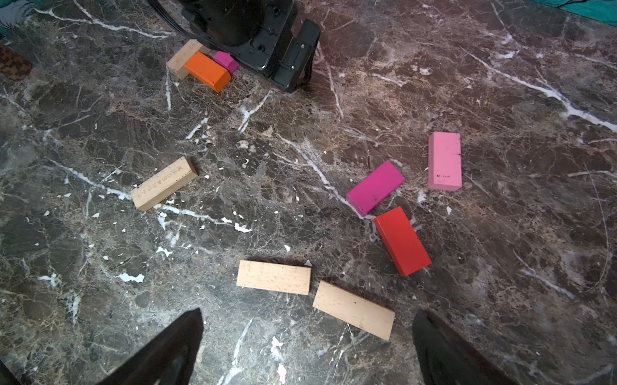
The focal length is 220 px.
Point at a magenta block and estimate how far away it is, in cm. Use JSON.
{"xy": [221, 60], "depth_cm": 30.1}
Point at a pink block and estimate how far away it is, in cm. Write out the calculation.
Location: (384, 179)
Edges: (353, 206), (396, 169)
Span in pixels = sqrt((396 - 353)^2 + (206 - 169)^2) = 57 px
Actual span ≈ 6.3 cm
Distance = focal length * actual span / span in pixels = 220 * 6.3 / 57 = 24.3 cm
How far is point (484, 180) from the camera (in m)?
0.245
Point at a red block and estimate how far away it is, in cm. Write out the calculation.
Location: (406, 249)
Edges: (387, 249), (416, 234)
Span in pixels = sqrt((416 - 387)^2 + (249 - 234)^2) = 33 px
Actual span ≈ 3.3 cm
Distance = focal length * actual span / span in pixels = 220 * 3.3 / 33 = 22.0 cm
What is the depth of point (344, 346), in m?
0.213
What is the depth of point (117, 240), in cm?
26.0
